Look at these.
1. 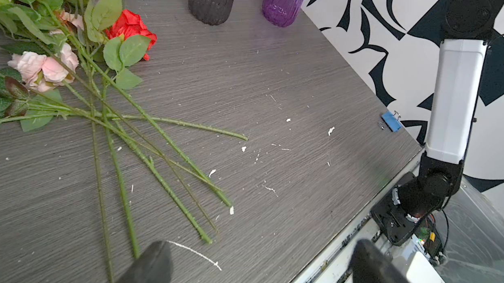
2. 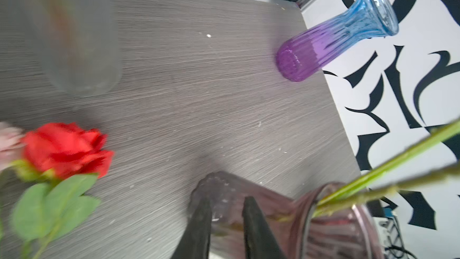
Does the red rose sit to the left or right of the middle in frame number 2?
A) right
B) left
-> B)
